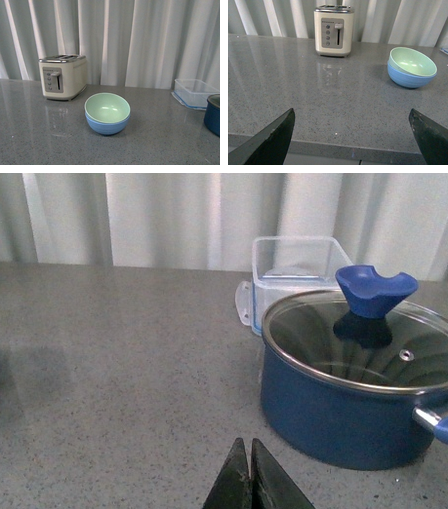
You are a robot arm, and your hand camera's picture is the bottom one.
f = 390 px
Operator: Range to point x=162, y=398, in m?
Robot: 0.384 metres
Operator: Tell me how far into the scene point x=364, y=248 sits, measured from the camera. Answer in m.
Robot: 0.688 metres
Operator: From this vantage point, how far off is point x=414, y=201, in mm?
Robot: 629 millimetres
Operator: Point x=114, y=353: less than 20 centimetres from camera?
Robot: no
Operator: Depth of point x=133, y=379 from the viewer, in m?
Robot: 0.412 metres
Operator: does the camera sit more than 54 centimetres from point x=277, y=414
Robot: no
